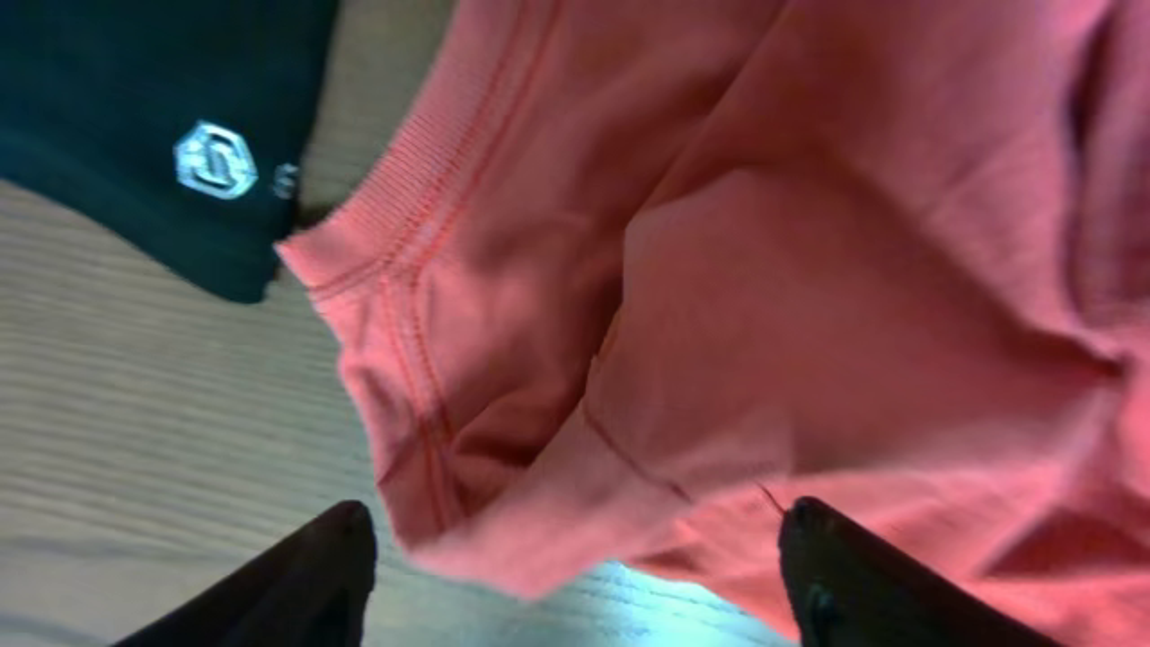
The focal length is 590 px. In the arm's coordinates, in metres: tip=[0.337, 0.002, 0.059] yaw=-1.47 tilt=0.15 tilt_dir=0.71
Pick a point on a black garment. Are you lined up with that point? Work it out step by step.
Black garment: pixel (126, 70)
Going straight down, the gripper lands at: (595, 382)
Error right in the image ≈ -0.110 m
Error up in the image ≈ 0.073 m
Image right, in the arm's axes = (cos(yaw), sin(yaw)) = (cos(-1.47), sin(-1.47)) = (0.101, -0.995)
Image up, in the arm's axes = (-sin(yaw), cos(yaw)) = (0.995, 0.101)
Move = error right · image right + error up · image up = -0.110 · (0.101, -0.995) + 0.073 · (0.995, 0.101) = (0.062, 0.117) m
New position = tip + move = (0.337, 0.002) + (0.062, 0.117) = (0.399, 0.119) m
Length of the move = √(0.062² + 0.117²) = 0.132 m
Lined up (within 0.02 m)? 0.132 ≥ 0.02, so no
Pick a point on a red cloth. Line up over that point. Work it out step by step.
Red cloth: pixel (728, 257)
Going straight down, the gripper lands at: (595, 382)
Error right in the image ≈ 0.030 m
Error up in the image ≈ 0.033 m
Image right, in the arm's axes = (cos(yaw), sin(yaw)) = (cos(-1.47), sin(-1.47)) = (0.101, -0.995)
Image up, in the arm's axes = (-sin(yaw), cos(yaw)) = (0.995, 0.101)
Move = error right · image right + error up · image up = 0.030 · (0.101, -0.995) + 0.033 · (0.995, 0.101) = (0.036, -0.027) m
New position = tip + move = (0.337, 0.002) + (0.036, -0.027) = (0.373, -0.025) m
Length of the move = √(0.036² + (-0.027)²) = 0.045 m
Lined up before moving (within 0.02 m)? 0.045 ≥ 0.02, so no
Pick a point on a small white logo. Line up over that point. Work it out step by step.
Small white logo: pixel (212, 155)
Going straight down, the gripper lands at: (595, 382)
Error right in the image ≈ -0.094 m
Error up in the image ≈ 0.055 m
Image right, in the arm's axes = (cos(yaw), sin(yaw)) = (cos(-1.47), sin(-1.47)) = (0.101, -0.995)
Image up, in the arm's axes = (-sin(yaw), cos(yaw)) = (0.995, 0.101)
Move = error right · image right + error up · image up = -0.094 · (0.101, -0.995) + 0.055 · (0.995, 0.101) = (0.045, 0.099) m
New position = tip + move = (0.337, 0.002) + (0.045, 0.099) = (0.382, 0.101) m
Length of the move = √(0.045² + 0.099²) = 0.109 m
Lined up before moving (within 0.02 m)? 0.109 ≥ 0.02, so no
